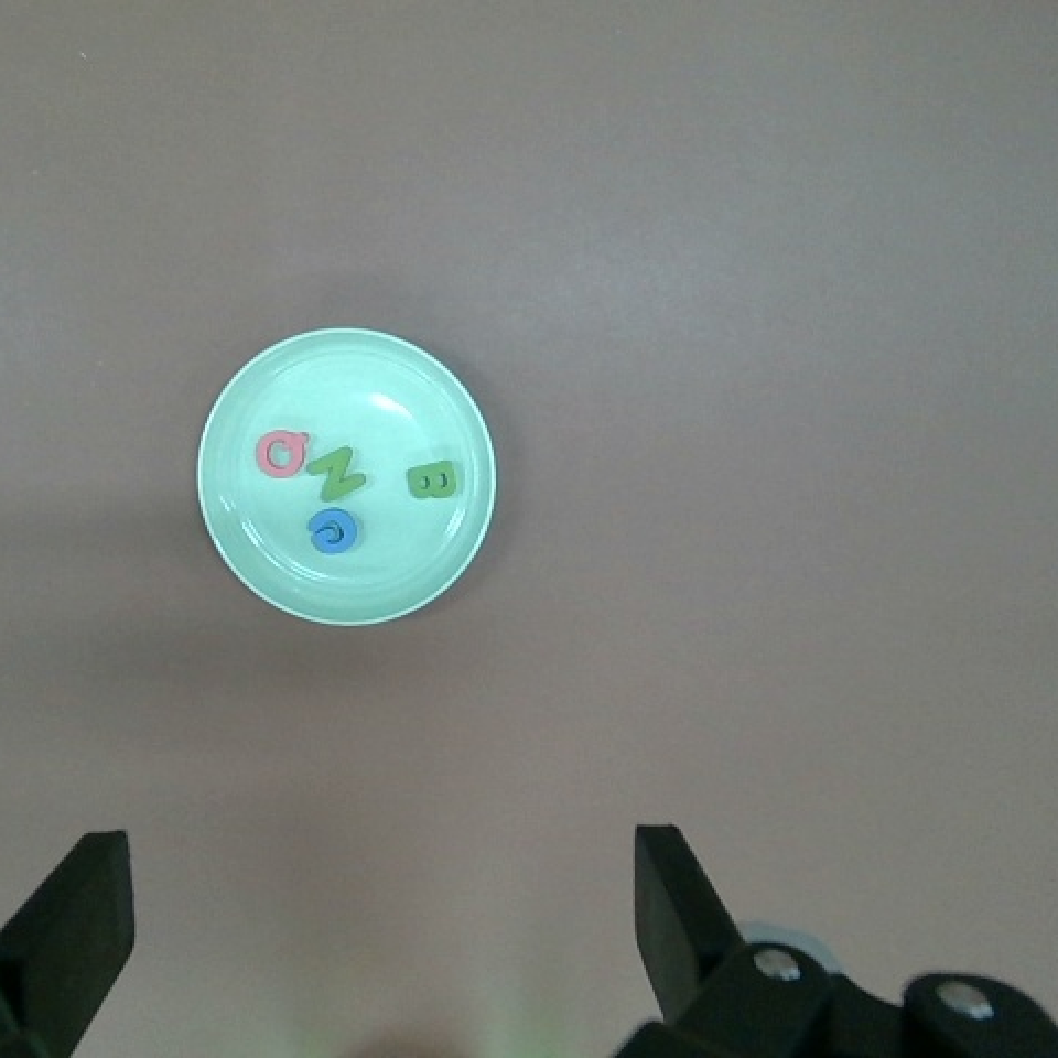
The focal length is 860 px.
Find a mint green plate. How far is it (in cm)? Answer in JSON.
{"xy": [349, 479], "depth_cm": 58.6}
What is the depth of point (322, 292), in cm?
57.1
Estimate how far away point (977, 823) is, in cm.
62.0
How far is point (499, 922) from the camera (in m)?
0.64
